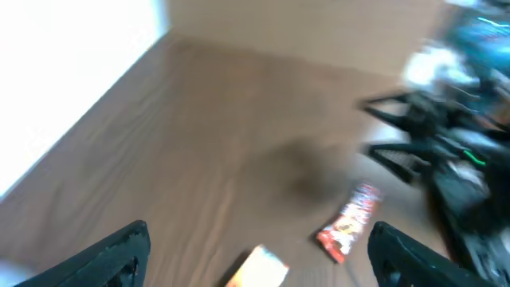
As viewed by the camera, the gripper fingers sit, relative to the red snack wrapper @ [350, 223], on the left.
With respect to the red snack wrapper @ [350, 223], the small orange box @ [259, 270] is positioned to the left in the frame.
The vertical direction in the image that takes the gripper toward the small orange box @ [259, 270] is down.
The vertical direction in the picture that takes the small orange box @ [259, 270] to the red snack wrapper @ [350, 223] is up.
